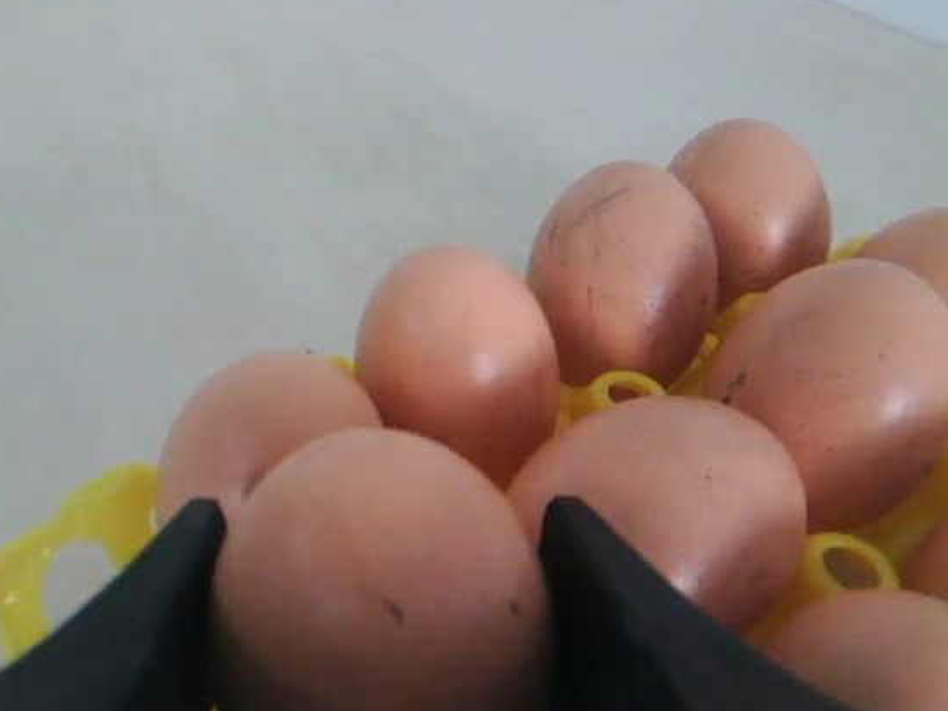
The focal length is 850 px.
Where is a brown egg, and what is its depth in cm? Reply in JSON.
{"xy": [385, 645], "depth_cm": 8.8}
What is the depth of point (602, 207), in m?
0.191
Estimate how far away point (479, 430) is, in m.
0.165
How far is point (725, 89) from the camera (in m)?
0.383
